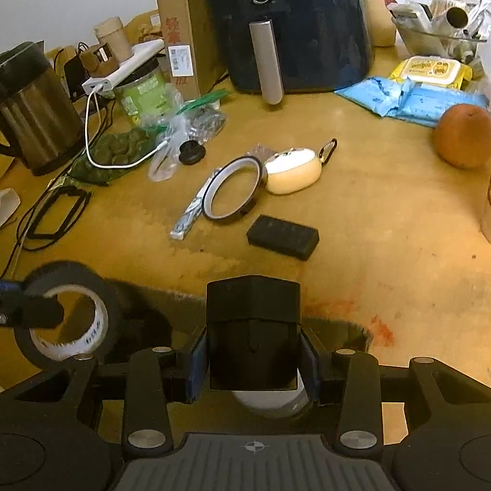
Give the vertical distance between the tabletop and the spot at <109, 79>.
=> 0.135m
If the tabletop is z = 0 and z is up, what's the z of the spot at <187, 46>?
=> 0.123m
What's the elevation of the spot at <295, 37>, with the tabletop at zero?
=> 0.109m
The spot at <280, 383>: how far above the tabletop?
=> 0.159m
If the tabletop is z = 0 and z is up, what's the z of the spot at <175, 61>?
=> 0.101m
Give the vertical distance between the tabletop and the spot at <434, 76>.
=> 0.040m
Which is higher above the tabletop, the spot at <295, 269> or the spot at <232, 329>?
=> the spot at <232, 329>
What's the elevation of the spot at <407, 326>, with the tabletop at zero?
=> 0.000m
